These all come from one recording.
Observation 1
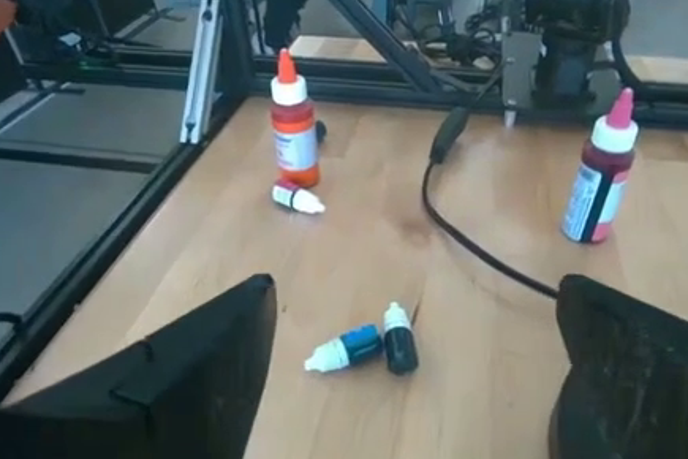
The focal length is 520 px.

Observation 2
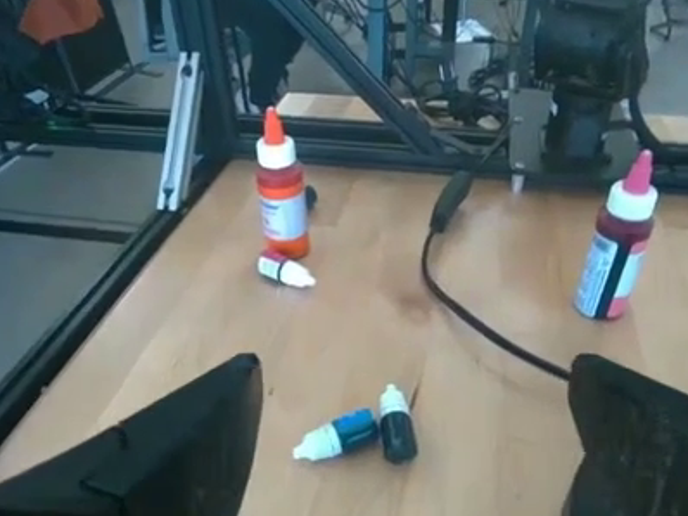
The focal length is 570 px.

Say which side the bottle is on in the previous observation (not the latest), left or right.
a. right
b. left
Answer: a
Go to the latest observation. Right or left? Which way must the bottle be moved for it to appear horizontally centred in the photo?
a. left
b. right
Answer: a
